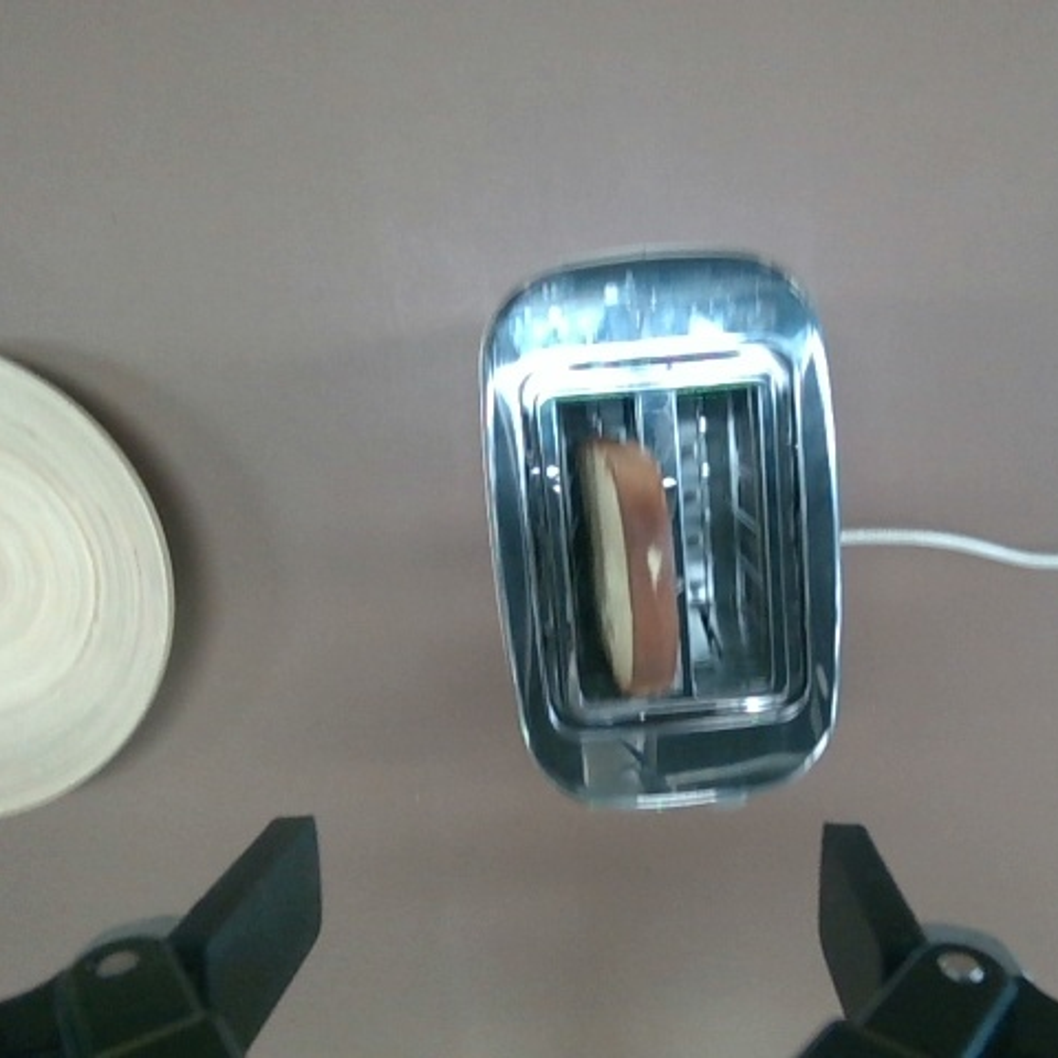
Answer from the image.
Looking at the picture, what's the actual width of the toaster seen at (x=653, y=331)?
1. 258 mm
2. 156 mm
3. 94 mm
2
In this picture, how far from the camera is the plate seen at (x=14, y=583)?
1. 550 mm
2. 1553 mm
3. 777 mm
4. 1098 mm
1
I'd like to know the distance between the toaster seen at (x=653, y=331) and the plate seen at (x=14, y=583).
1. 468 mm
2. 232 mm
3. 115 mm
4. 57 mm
1
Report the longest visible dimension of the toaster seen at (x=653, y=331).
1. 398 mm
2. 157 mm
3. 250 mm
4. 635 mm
3
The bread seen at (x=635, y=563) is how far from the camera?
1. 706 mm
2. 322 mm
2
